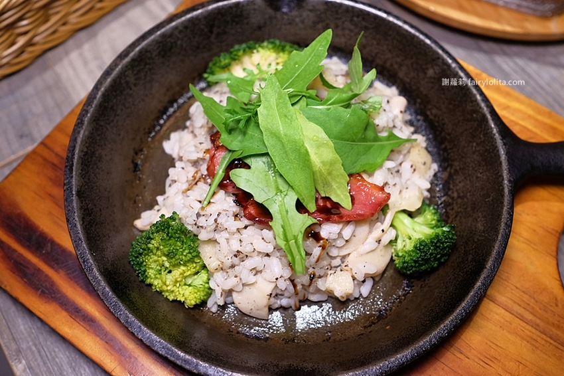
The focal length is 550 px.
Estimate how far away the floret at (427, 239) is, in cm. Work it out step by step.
Endpoints: (424, 202), (424, 272)
Physical span ≈ 3.2 cm
Span in pixels = 272 − 202 = 70 px
Depth = focal length × physical span / span in pixels = 550 × 3.2 / 70 = 25.1 cm
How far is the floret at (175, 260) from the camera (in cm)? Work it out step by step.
Endpoints: (146, 230), (206, 300)
Physical span ≈ 4.0 cm
Span in pixels = √((206 − 146)² + (300 − 230)²) = 92 px
Depth = focal length × physical span / span in pixels = 550 × 4.0 / 92 = 23.9 cm
